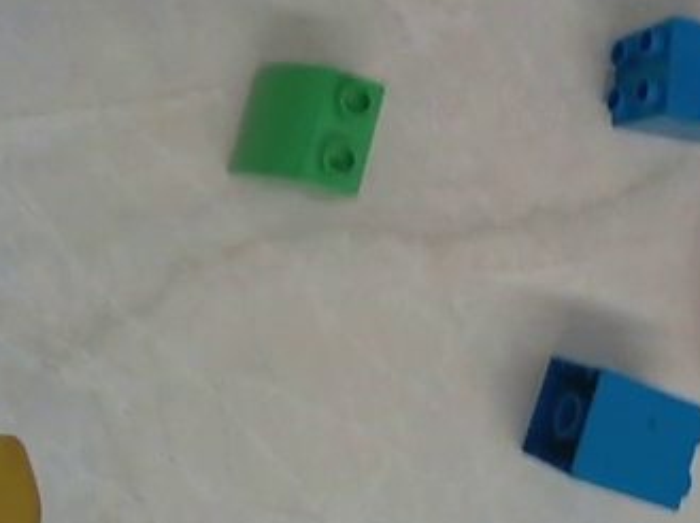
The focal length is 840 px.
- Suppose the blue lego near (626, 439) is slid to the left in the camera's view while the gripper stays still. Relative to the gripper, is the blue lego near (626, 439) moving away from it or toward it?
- Toward it
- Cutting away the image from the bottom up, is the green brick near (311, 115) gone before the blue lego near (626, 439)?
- No
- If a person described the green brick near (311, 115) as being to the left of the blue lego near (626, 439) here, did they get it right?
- Yes
